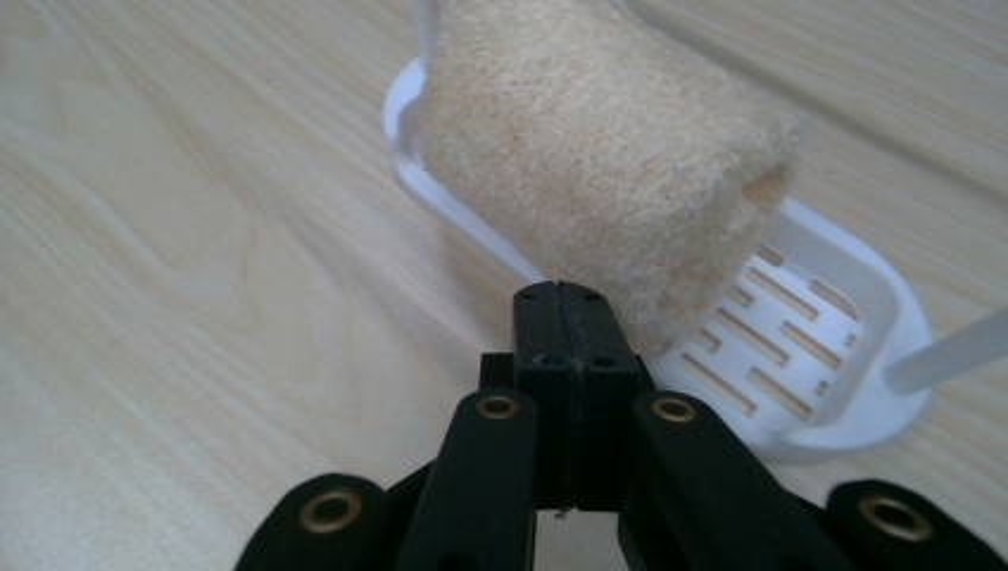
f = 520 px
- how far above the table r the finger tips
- 0.029m
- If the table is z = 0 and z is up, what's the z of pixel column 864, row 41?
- 0.000m
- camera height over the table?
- 0.131m
